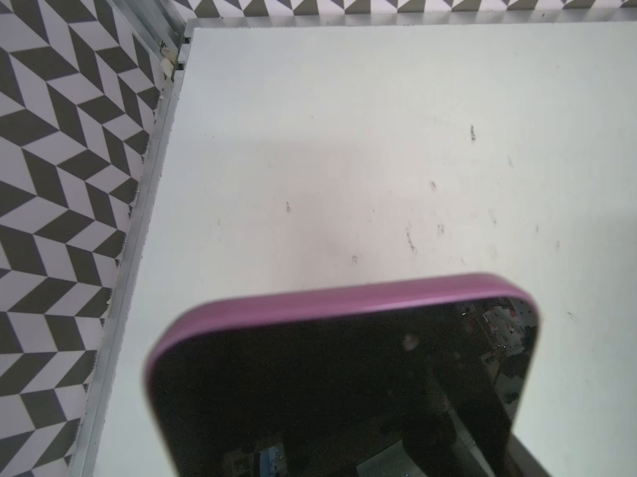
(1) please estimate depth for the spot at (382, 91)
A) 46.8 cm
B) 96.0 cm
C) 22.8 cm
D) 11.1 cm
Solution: C)
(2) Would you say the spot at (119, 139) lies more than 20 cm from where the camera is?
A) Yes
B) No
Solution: A)
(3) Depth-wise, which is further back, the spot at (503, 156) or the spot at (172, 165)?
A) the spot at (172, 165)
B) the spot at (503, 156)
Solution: A)
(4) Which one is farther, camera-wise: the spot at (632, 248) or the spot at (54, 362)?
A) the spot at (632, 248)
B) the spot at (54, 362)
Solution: B)
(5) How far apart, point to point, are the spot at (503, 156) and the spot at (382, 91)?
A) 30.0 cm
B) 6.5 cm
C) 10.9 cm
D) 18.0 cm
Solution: C)
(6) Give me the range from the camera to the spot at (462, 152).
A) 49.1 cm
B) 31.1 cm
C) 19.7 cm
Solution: C)
